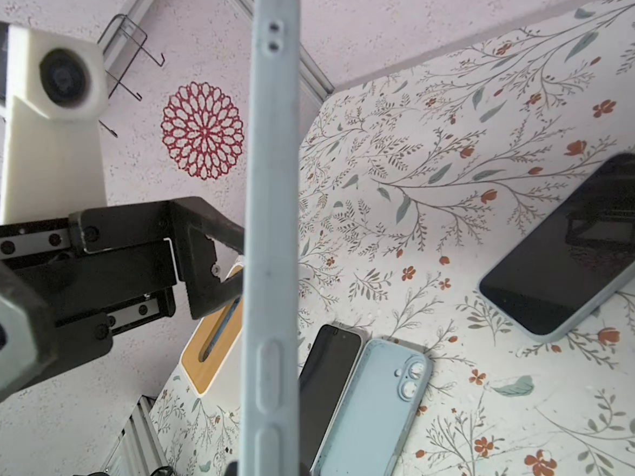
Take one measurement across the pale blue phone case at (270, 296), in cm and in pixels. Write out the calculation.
Actual size ≈ 1.1 cm
Edge pixels: (243, 296), (298, 296)
Size in the image = 298 − 243 = 55 px
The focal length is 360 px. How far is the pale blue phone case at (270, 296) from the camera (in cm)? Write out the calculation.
Depth = focal length × actual size ÷ size in the image = 360 × 1.1 ÷ 55 = 7.2 cm
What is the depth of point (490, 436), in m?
0.27
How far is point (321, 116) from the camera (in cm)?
74.9
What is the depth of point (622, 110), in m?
0.31
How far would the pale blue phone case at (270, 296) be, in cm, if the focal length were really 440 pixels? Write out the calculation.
Depth = focal length × actual size ÷ size in the image = 440 × 1.1 ÷ 55 = 8.8 cm
